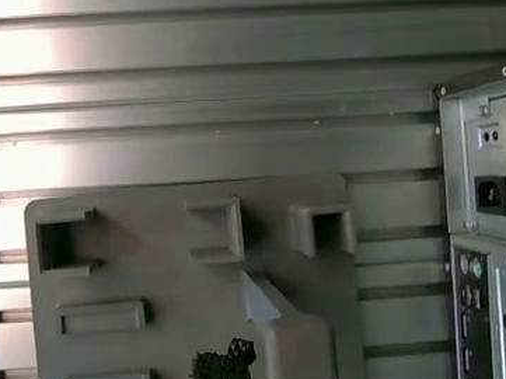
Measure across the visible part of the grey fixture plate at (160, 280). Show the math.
Actual size ~ 21.8 cm
Opposite edges: (33, 320), (357, 299)
Size in the image = sqrt((357 - 33)**2 + (320 - 299)**2) = 325 px
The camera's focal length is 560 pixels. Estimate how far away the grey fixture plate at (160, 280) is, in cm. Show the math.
Depth = focal length * actual size / size in the image = 560 * 21.8 / 325 = 37.6 cm
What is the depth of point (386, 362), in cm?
37.8
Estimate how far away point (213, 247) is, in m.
0.37
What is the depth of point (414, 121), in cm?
38.5
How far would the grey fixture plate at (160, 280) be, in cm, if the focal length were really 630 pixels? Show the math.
Depth = focal length * actual size / size in the image = 630 * 21.8 / 325 = 42.3 cm
